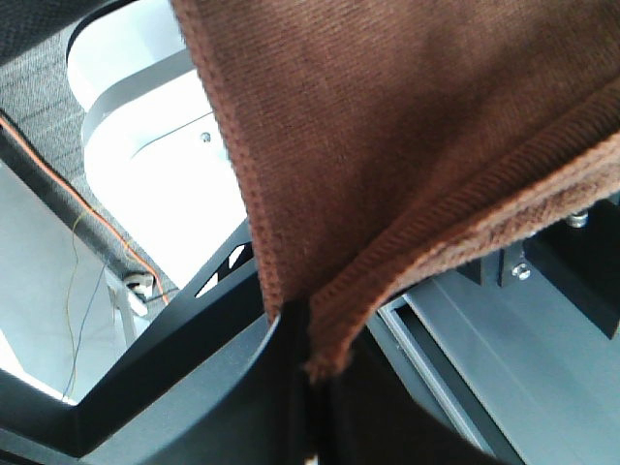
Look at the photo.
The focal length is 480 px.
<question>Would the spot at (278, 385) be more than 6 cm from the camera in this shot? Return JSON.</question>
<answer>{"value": true}</answer>
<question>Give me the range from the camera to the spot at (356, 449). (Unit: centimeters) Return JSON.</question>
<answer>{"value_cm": 6.1}</answer>
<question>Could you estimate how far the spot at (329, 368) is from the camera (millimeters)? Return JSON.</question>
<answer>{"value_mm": 85}</answer>
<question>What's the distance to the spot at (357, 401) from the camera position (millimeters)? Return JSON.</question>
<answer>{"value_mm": 75}</answer>
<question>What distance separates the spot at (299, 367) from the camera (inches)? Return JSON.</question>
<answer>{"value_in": 3.4}</answer>
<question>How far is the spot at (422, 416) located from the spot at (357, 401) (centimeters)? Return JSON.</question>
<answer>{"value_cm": 1.0}</answer>
